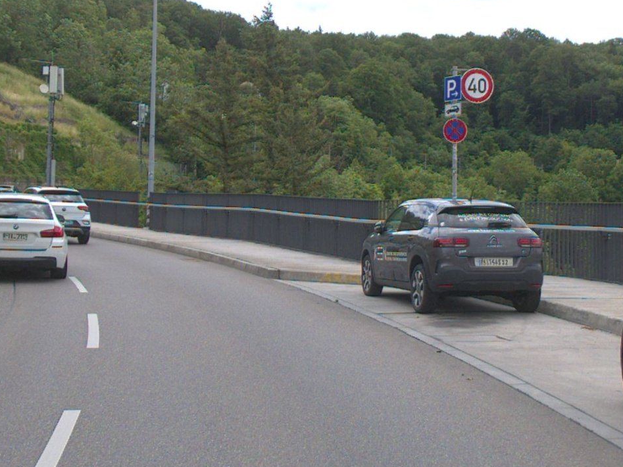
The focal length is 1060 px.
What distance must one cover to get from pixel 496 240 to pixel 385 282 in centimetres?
301

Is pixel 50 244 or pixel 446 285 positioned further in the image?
pixel 50 244

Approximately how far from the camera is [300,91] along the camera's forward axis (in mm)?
40790

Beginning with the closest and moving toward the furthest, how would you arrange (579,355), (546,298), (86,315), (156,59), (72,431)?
(72,431) → (579,355) → (86,315) → (546,298) → (156,59)

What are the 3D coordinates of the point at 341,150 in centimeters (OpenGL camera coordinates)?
(137, 362, -4822)

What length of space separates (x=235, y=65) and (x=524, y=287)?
4115 centimetres

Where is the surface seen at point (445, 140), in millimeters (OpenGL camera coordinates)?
(2360, 1575, -18743)

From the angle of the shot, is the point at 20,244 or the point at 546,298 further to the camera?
the point at 20,244

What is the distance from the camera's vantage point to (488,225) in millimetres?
14029

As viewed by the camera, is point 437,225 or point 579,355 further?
point 437,225

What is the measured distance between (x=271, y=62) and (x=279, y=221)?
19.9 meters

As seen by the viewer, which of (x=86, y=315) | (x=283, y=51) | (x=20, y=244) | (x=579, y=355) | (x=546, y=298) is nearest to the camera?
(x=579, y=355)

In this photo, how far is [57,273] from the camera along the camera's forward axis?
18.4 metres

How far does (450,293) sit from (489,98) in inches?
292

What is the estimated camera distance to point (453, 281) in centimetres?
1387

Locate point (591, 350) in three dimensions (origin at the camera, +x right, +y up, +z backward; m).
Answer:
(2.83, -1.13, -10.81)

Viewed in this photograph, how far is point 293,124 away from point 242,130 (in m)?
14.4

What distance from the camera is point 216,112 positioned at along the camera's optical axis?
50.4 m

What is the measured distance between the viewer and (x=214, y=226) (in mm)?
33101

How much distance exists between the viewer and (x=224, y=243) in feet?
94.5

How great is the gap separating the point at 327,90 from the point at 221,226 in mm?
16124

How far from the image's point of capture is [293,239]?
2739 cm

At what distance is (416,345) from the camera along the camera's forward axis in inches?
435
